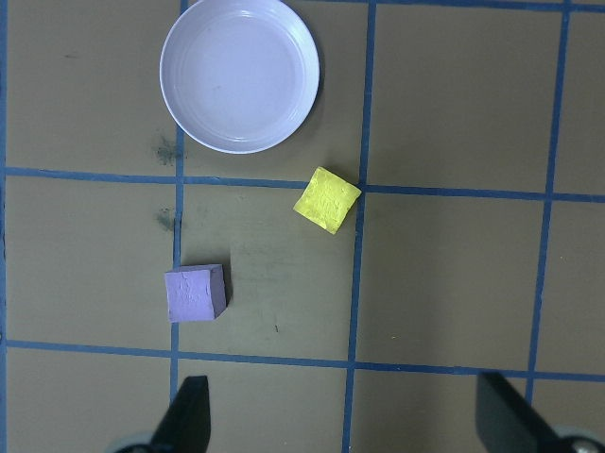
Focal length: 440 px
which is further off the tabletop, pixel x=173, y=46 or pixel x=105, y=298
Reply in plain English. It's pixel x=173, y=46.
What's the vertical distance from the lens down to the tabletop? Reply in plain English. The camera is at 0.575 metres.
